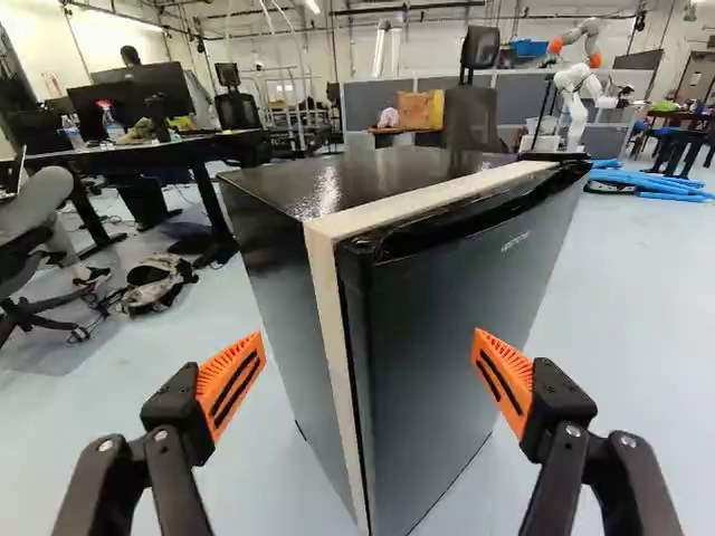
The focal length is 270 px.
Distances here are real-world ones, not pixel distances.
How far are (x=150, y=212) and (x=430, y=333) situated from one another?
3568 mm

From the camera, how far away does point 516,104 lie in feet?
10.73

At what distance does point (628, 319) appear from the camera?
4.148ft

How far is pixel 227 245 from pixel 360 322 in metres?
2.14

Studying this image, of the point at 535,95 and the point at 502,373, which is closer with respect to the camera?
the point at 502,373

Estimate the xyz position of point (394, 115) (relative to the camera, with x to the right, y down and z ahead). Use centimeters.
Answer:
(28.0, -180.7, 293.0)

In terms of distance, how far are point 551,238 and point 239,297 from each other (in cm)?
153.6

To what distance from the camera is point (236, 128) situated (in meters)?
2.39

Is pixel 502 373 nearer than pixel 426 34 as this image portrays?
Yes

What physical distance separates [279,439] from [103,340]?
1.14m

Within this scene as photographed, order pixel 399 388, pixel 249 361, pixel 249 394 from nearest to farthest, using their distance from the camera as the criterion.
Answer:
1. pixel 249 361
2. pixel 399 388
3. pixel 249 394

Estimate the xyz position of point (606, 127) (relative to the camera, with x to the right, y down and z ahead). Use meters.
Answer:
(2.855, -1.829, 3.142)

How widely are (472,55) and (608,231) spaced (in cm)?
180.1

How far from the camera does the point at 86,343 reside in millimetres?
1265

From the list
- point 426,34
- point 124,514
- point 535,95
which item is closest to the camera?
point 124,514

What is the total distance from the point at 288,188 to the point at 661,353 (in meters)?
1.59

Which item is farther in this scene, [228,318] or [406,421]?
[228,318]

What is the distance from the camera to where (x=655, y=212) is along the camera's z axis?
2.45 m

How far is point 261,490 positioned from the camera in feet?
2.38

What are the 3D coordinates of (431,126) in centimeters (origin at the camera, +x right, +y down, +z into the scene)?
(66.1, -161.9, 281.8)

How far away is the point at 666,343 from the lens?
113.2 centimetres

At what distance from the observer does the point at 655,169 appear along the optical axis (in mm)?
3173

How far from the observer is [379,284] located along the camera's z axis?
0.20m
